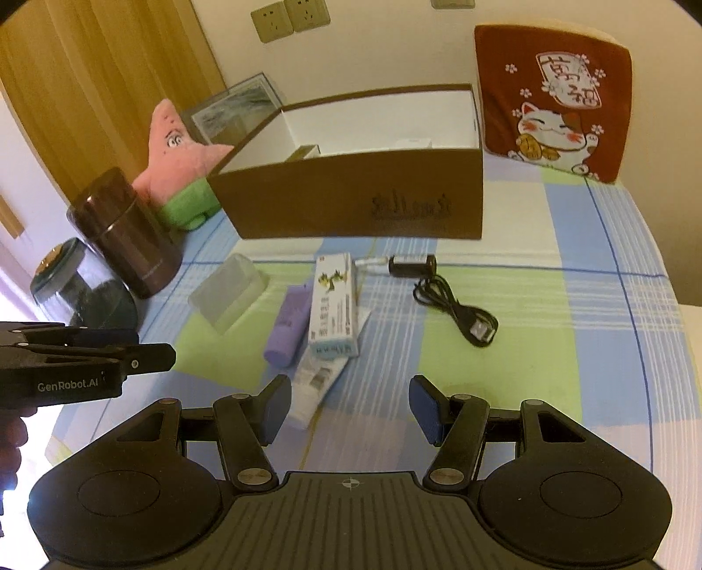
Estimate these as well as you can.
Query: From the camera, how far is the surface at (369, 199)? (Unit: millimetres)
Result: 351 millimetres.
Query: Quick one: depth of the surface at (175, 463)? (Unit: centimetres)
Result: 5.6 centimetres.
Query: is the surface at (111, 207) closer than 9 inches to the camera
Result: No.
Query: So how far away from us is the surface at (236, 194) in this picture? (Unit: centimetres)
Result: 39.4 centimetres.
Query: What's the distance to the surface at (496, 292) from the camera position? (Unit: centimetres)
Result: 30.8 centimetres.
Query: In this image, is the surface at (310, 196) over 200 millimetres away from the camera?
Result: Yes.
